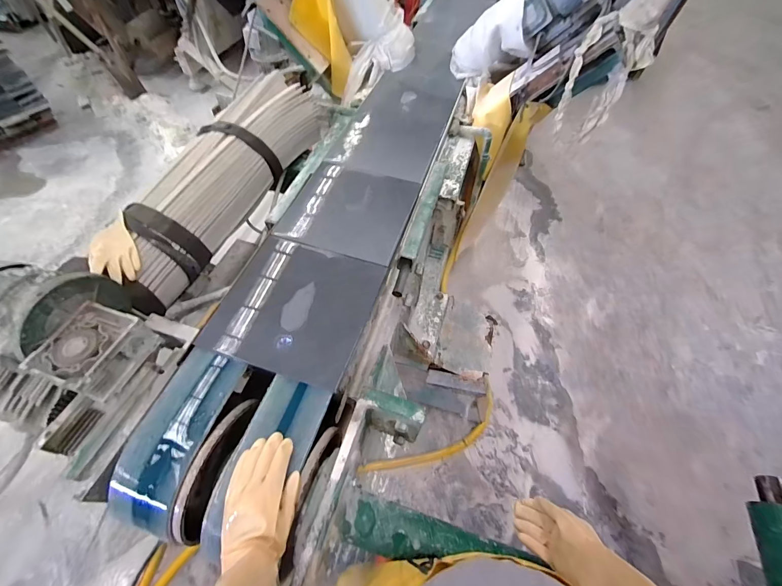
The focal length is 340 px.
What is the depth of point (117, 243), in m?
0.838
